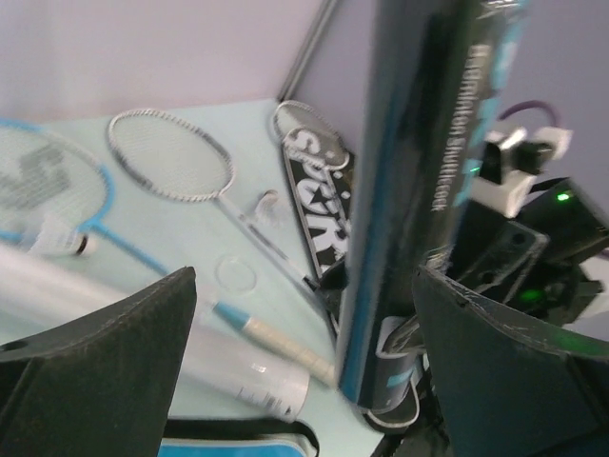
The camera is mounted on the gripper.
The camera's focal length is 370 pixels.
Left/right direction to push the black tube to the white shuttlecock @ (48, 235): left.
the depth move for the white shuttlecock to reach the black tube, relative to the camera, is closer
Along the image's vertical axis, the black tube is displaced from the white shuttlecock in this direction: up.
